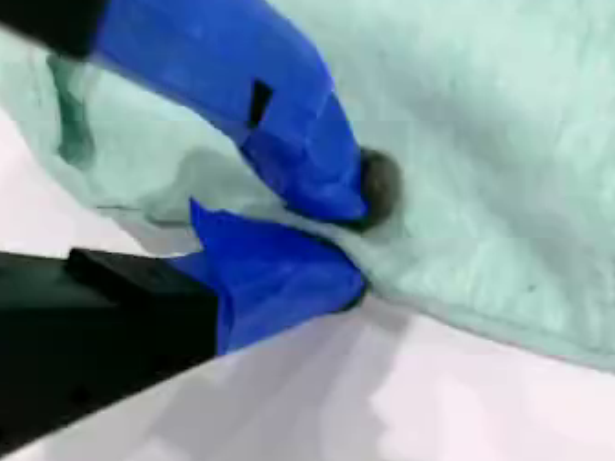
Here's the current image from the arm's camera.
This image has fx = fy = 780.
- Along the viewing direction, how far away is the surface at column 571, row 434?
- 11.4 cm
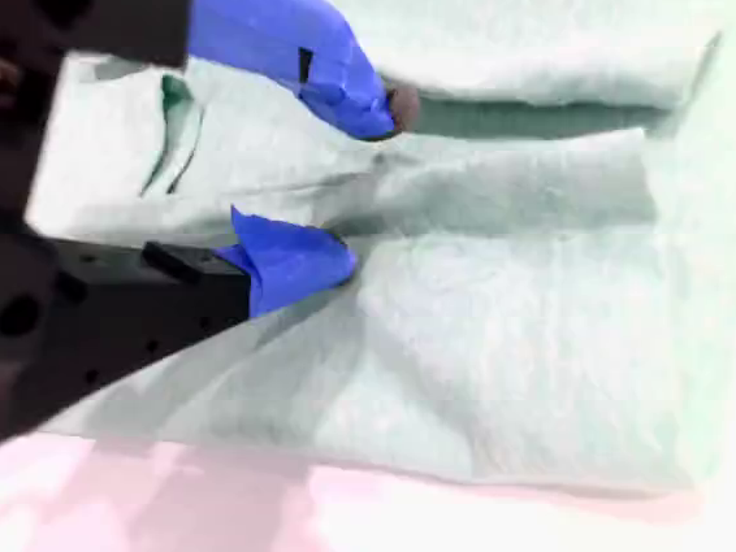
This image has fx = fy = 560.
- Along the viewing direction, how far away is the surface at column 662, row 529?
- 10.6 cm
